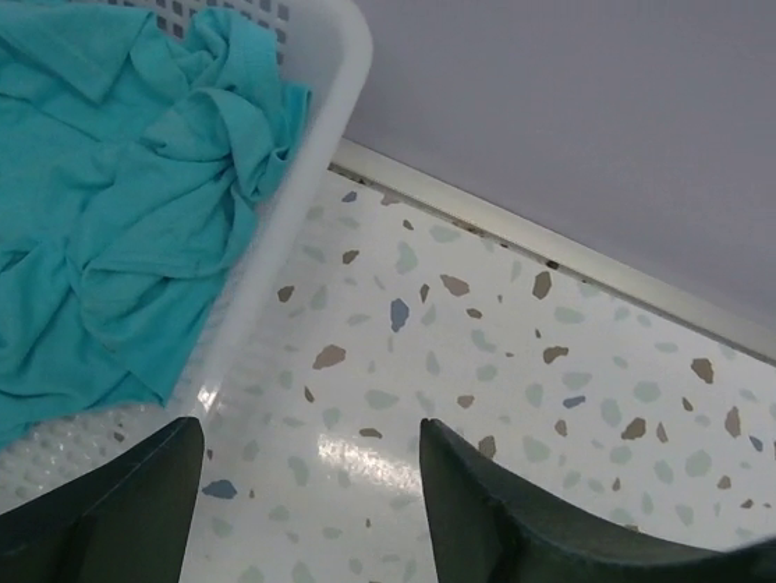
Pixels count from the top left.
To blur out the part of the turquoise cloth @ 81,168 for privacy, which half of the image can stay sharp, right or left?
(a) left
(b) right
(b) right
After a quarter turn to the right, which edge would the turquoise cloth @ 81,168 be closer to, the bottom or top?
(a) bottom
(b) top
(b) top
